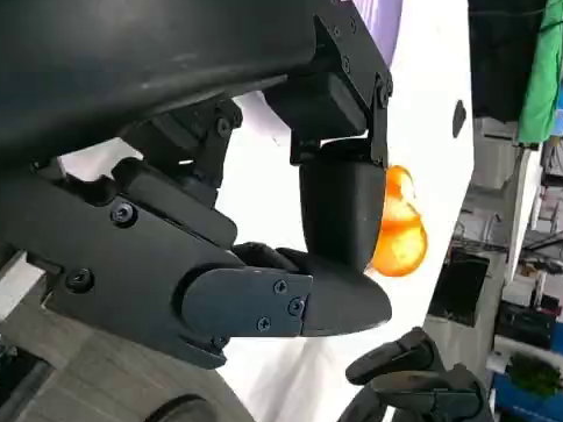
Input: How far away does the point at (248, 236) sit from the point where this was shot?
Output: 268 millimetres
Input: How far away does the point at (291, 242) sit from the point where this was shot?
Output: 309 millimetres
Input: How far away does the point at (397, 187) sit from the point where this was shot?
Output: 326 millimetres
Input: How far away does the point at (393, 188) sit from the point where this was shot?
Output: 326 millimetres
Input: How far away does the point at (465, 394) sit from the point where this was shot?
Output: 247 millimetres
